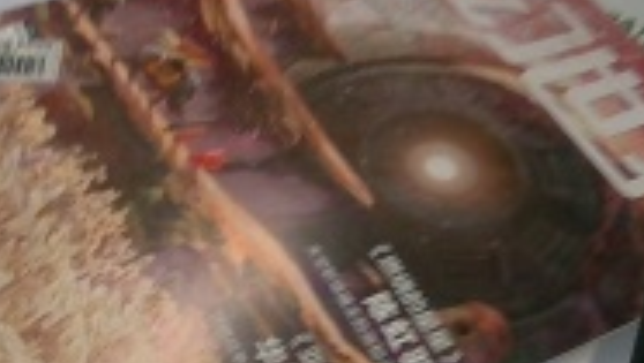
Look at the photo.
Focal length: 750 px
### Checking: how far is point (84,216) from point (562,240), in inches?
~5.5 inches.

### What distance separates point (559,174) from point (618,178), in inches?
~0.7 inches.

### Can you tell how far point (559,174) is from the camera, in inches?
~9.7 inches.

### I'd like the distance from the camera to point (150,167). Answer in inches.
~8.7 inches.

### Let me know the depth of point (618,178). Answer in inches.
~9.8 inches.

